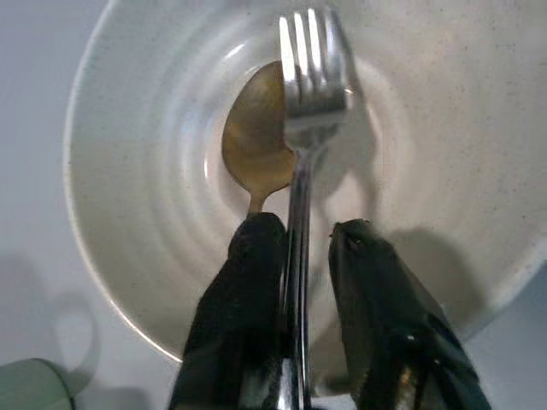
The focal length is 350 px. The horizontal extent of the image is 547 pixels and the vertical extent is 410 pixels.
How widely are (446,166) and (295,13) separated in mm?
79

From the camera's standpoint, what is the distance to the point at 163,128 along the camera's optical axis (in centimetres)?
15.2

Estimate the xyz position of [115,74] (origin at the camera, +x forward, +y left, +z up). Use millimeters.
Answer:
(137, 64, 51)

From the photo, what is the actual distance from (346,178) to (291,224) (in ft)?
0.140

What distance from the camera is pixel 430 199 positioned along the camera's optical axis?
0.375ft

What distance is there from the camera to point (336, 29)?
0.125m

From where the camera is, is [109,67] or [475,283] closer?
[475,283]

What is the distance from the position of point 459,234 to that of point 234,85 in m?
0.108

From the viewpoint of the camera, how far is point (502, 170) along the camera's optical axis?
0.094 m

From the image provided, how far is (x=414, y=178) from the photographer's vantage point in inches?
4.84

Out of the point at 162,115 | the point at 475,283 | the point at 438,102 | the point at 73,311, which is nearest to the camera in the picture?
the point at 475,283

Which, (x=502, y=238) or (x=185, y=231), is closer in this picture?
(x=502, y=238)

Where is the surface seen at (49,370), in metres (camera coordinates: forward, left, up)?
(0.207, 0.135, -0.098)

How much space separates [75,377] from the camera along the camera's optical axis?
0.201 m

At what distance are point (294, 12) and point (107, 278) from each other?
0.118 m

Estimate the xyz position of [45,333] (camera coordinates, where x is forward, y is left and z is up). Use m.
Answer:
(0.214, 0.143, -0.079)

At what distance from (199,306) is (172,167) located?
0.096 m

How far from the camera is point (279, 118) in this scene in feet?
0.429

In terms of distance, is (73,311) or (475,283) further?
(73,311)

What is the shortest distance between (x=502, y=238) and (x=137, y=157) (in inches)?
5.22

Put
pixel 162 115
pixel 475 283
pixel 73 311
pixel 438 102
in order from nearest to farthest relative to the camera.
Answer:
pixel 475 283 < pixel 438 102 < pixel 162 115 < pixel 73 311

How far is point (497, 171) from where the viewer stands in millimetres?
95

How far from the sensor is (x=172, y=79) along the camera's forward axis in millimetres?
145
